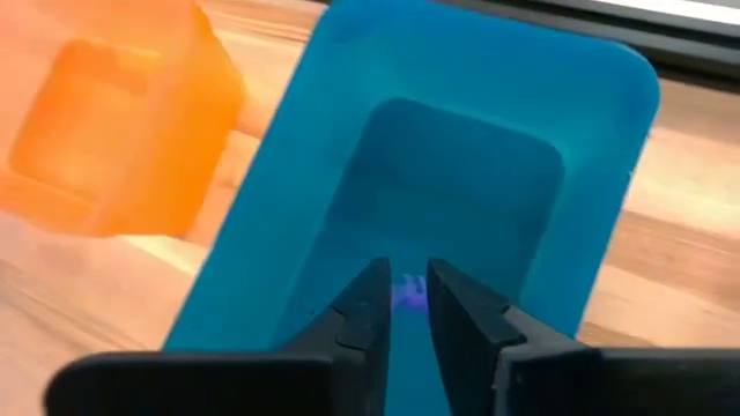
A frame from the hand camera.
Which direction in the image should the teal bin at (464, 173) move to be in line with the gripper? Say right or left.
Left.

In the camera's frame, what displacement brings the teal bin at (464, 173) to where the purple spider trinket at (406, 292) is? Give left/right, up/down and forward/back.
Left: 3.0 cm, down: 6.0 cm, back: 0.6 cm.

